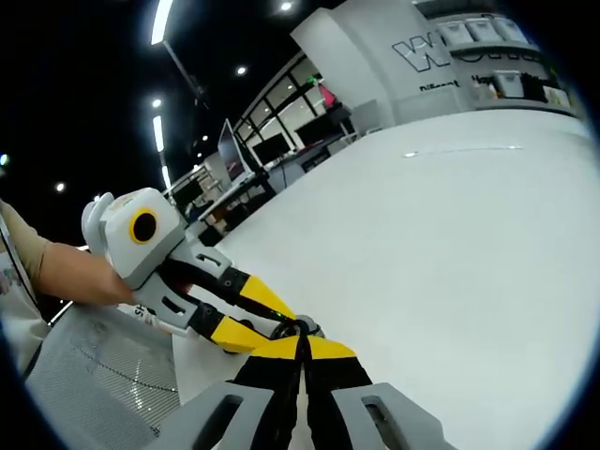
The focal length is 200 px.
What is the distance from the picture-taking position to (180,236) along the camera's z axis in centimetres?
15.1

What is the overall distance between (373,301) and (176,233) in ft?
0.559

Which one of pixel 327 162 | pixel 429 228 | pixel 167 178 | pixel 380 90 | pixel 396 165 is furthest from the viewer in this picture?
pixel 167 178

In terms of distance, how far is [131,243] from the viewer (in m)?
0.098

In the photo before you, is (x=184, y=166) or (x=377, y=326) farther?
(x=184, y=166)

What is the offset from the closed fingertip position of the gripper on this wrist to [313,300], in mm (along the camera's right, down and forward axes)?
(6, -2, 56)

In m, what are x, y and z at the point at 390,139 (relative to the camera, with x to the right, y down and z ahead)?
(0.291, -0.325, 0.555)

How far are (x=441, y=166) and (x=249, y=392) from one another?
35.6 centimetres

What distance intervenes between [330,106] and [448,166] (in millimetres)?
1955

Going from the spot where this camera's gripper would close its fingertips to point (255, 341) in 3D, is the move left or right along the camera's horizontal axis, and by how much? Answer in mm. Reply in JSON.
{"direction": "left", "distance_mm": 36}

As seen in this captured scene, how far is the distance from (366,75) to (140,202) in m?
2.001

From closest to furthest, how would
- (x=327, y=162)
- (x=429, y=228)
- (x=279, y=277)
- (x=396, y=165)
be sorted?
(x=429, y=228)
(x=279, y=277)
(x=396, y=165)
(x=327, y=162)

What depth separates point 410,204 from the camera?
0.720ft

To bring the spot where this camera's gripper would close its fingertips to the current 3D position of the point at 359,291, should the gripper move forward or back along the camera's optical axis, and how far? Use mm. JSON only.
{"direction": "forward", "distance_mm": 36}

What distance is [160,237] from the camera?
0.122m

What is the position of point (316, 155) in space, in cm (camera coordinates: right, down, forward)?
(12.8, -76.5, 173.4)

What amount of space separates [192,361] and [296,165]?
1.729 metres

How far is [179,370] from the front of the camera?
0.579 feet

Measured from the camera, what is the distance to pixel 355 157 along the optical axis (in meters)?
0.558

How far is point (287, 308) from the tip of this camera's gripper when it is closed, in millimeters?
26

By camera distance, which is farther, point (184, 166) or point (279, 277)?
point (184, 166)

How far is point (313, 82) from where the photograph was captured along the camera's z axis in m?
2.198

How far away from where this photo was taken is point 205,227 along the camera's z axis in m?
2.787

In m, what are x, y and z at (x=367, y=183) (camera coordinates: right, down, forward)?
(0.120, -0.101, 0.347)

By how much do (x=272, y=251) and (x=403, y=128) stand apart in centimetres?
68.6

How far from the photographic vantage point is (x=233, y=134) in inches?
22.63

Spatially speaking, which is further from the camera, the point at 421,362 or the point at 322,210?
the point at 322,210
